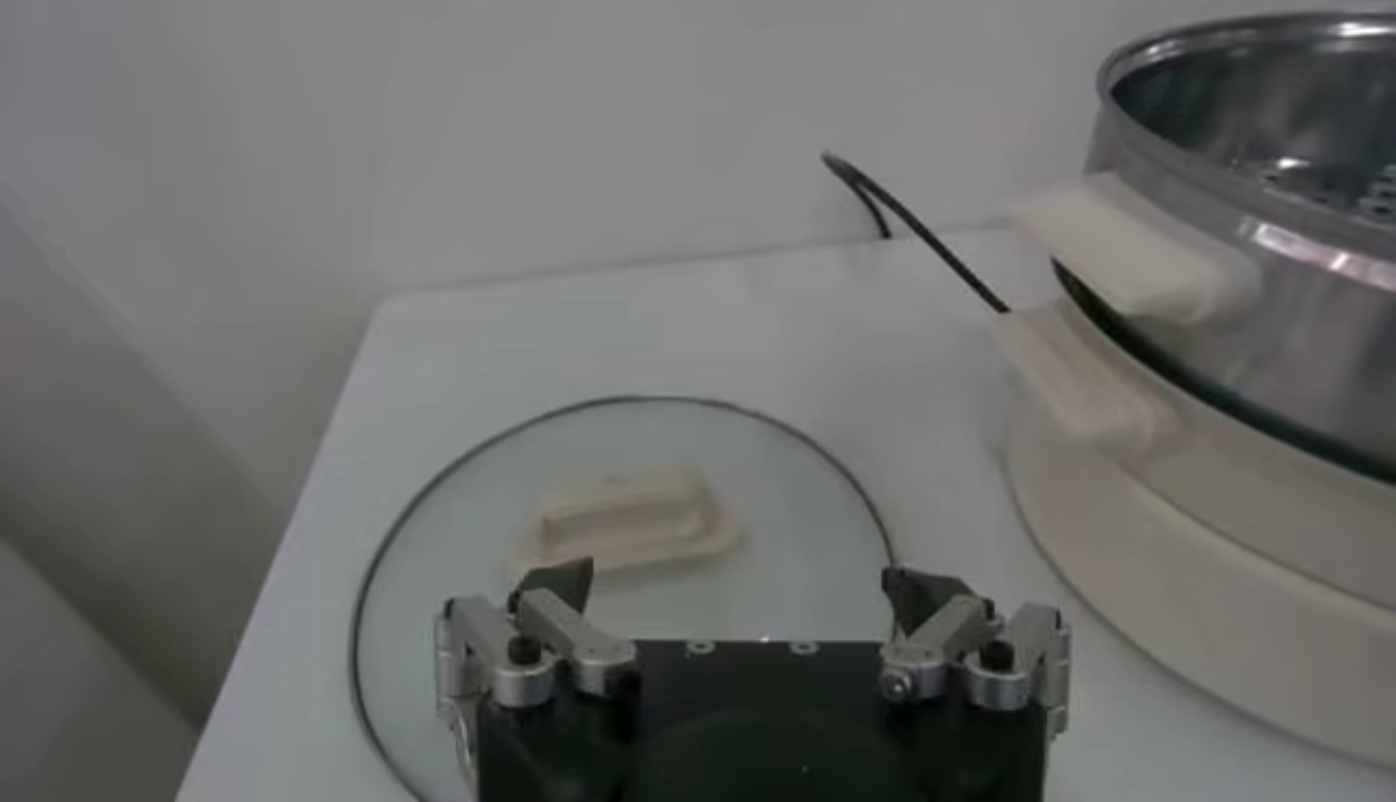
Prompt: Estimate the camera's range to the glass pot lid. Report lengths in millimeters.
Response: 374

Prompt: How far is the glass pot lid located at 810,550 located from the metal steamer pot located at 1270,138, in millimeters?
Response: 325

